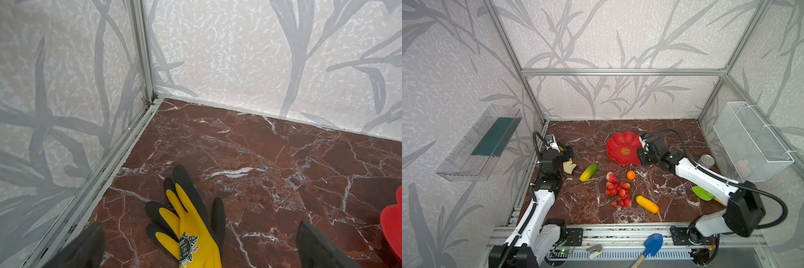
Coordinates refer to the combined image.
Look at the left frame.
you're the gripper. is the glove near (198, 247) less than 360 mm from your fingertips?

Yes

